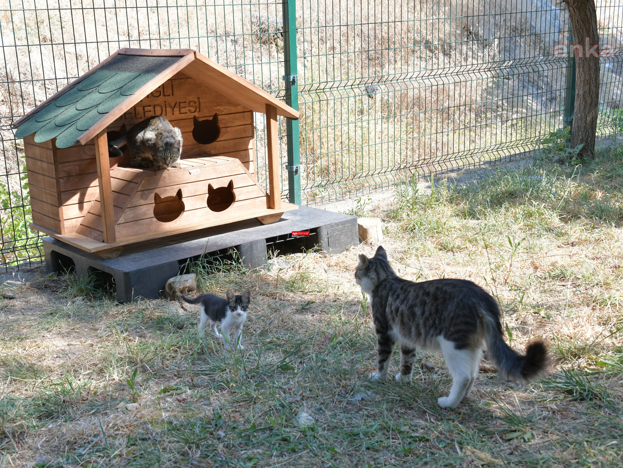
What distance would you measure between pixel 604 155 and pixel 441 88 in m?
5.04

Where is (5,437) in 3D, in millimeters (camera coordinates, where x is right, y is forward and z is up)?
(-1496, 2944, -993)

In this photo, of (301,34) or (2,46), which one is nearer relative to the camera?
(2,46)

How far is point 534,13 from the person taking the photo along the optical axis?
1778 cm

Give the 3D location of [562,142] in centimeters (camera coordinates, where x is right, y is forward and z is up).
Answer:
(356, 870, 129)

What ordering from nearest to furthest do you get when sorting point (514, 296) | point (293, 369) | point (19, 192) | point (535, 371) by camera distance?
point (535, 371) → point (293, 369) → point (514, 296) → point (19, 192)

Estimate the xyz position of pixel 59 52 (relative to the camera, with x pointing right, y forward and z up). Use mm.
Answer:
(-4633, 11090, 3332)

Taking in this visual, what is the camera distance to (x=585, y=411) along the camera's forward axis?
301 centimetres

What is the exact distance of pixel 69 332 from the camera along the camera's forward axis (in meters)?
4.24

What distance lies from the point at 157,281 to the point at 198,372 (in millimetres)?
1312

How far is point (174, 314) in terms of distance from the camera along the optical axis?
436 centimetres

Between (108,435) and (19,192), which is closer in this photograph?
(108,435)

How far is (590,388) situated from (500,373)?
2.06ft

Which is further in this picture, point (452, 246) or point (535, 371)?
point (452, 246)

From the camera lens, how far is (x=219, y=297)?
400cm

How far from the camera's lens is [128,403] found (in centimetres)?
324

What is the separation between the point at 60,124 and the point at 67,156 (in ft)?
0.89

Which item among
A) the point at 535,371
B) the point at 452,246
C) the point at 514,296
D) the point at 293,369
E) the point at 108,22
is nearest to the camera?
the point at 535,371

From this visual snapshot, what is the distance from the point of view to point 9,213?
855 cm

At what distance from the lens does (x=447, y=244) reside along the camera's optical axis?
5809 millimetres

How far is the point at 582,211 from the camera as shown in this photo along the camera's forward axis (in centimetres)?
649

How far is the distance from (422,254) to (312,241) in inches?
41.0

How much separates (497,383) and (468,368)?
22.5 inches
